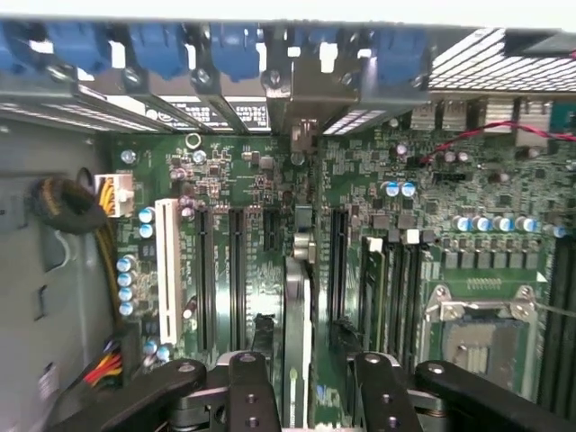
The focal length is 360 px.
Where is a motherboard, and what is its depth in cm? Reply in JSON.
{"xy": [428, 256], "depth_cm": 22.1}
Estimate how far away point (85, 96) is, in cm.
10.7
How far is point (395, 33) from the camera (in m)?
0.085
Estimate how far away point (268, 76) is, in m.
0.101
